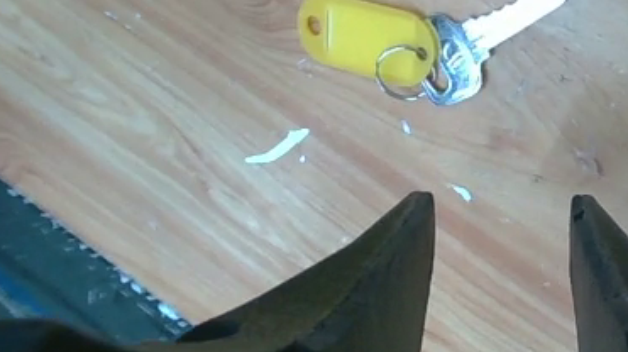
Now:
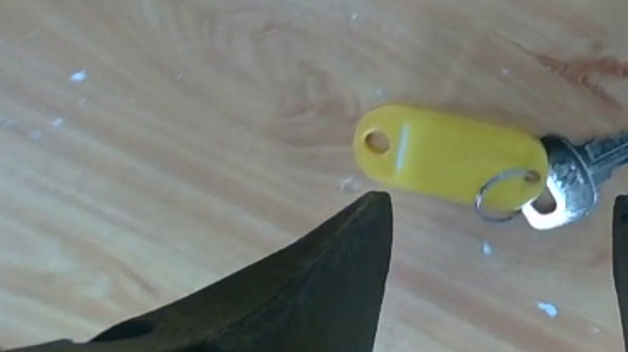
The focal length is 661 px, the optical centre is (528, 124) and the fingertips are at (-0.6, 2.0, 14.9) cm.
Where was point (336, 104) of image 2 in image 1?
out of view
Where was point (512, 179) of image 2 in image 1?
[407, 55]
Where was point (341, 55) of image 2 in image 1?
out of view
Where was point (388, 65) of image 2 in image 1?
out of view
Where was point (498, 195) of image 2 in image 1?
[398, 69]
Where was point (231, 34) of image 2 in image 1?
out of view
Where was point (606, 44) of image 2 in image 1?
out of view
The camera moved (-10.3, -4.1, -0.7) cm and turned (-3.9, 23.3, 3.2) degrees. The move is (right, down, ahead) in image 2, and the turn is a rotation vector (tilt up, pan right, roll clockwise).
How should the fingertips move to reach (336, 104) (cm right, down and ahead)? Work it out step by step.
Same point in image 1: out of view, so can't triangulate
Depth by eye ~ 16.1 cm
Right of the camera = (x - centre x) * depth / focal length = (336 - 528) * 16.1 / 661 = -4.7 cm
Down from the camera = (y - centre y) * depth / focal length = (104 - 124) * 16.1 / 661 = -0.5 cm
Offset = (right, down, depth) - fingertips = (-4.7, -0.5, 16.1) - (-0.6, 2.0, 14.9) = (-4.1, -2.5, 1.2) cm
If I closed now, would that point be between the fingertips? no
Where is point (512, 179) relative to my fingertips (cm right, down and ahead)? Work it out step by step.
Same point in image 1: (407, 55)
Lens distortion: small
Without the rotation = (407, 55) rotated by (3.9, -23.3, -3.2) degrees = (78, 8)
Shift in x = 78 - 512 = -434 px
Pixels from centre = 78 - 528 = -450 px
Depth = (focal length * move right - pixels from centre * move ahead) / shift = (661 * (-10.3) - (-450) * (-0.7)) / (-434) = (-6808.3 - 315) / (-434) = -7123.3 / (-434) = 16.4 cm
Right of the camera = (x - centre x) * depth / focal length = (512 - 528) * 16.4 / 661 = -0.4 cm
Down from the camera = (y - centre y) * depth / focal length = (179 - 124) * 16.4 / 661 = 1.4 cm
Offset = (right, down, depth) - fingertips = (-0.4, 1.4, 16.4) - (-0.6, 2.0, 14.9) = (0.2, -0.6, 1.5) cm
If I closed now, would that point be between the fingertips? maybe
